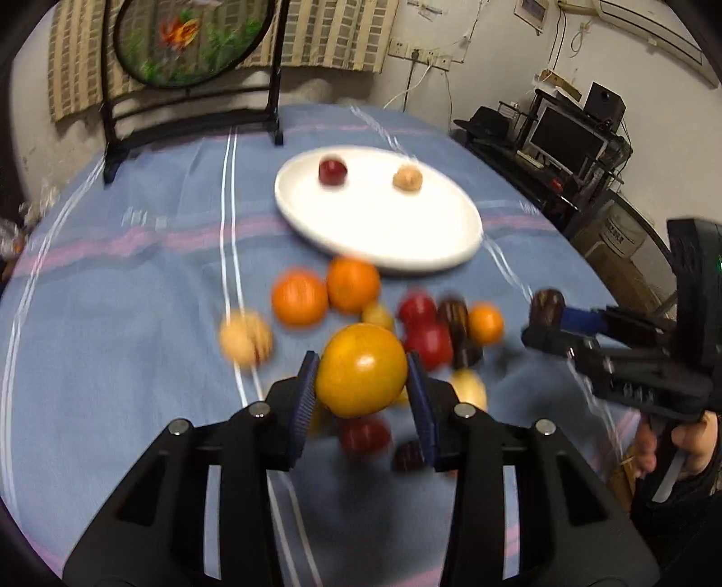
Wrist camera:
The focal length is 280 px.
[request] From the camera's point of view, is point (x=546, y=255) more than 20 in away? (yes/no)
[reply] no
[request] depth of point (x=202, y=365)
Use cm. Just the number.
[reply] 17.5
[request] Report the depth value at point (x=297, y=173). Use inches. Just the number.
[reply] 13.0
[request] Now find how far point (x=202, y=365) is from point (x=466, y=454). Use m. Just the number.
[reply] 0.187
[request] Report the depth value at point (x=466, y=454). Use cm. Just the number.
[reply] 5.6
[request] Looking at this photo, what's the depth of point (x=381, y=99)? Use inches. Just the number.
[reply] 41.8
